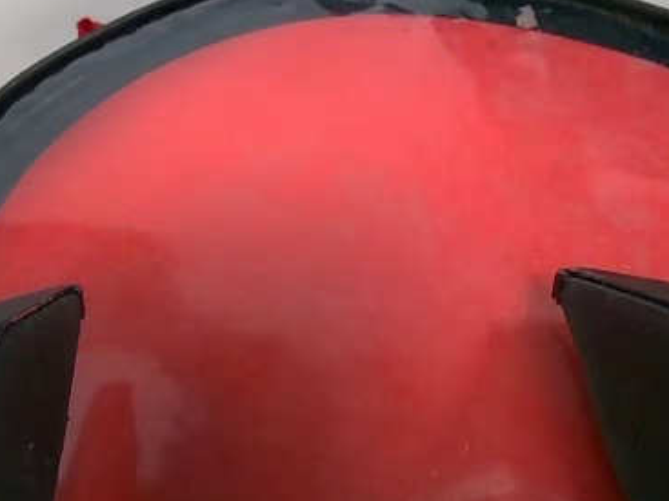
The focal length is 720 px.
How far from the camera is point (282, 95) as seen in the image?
5.83 inches

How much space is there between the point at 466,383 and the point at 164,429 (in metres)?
0.045

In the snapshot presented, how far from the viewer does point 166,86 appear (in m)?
0.150

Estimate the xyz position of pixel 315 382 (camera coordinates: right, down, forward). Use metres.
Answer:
(-0.003, 0.020, 0.109)

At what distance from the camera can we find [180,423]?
10.5cm

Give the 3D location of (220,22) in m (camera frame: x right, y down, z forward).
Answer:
(-0.026, -0.052, 0.160)

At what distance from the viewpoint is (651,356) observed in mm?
87

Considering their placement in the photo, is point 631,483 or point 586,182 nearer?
point 631,483

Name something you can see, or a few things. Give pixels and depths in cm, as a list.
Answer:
- black zip edging (115, 29): 15.2 cm

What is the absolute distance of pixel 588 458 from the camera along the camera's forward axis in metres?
0.101

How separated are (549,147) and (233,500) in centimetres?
8.5

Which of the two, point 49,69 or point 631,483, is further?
point 49,69

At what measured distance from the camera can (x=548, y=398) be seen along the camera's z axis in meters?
0.107

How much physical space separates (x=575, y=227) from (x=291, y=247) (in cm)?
4.8

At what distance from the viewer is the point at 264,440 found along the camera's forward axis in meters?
0.104

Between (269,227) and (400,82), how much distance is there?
0.045 m

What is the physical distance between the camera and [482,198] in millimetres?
129
